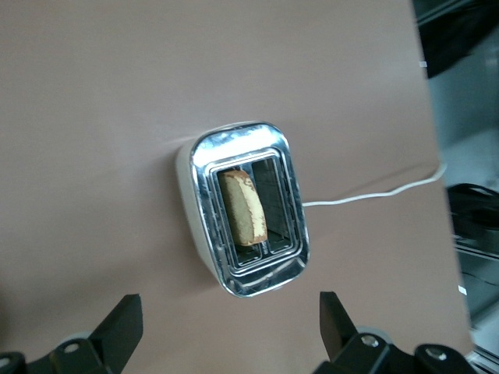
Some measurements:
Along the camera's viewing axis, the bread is 0.393 m out.
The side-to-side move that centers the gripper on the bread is 0.001 m to the right.
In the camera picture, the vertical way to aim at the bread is up.
